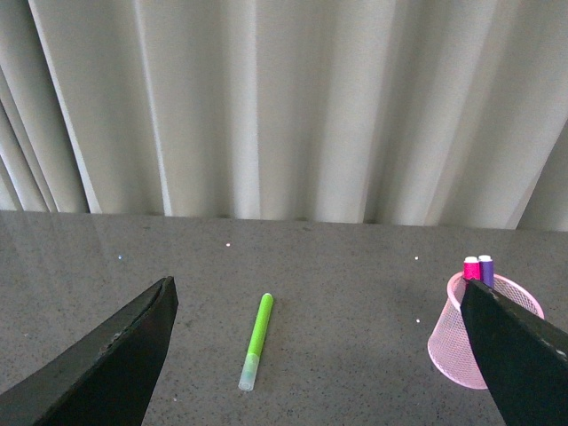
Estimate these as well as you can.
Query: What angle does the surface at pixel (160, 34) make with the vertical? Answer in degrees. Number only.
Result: 4
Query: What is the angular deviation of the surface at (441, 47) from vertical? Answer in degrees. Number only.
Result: 6
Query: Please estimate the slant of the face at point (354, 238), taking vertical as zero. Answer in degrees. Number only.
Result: 90
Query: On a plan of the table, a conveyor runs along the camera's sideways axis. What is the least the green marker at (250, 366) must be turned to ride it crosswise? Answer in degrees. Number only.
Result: 7
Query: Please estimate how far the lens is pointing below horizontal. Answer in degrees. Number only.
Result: 30
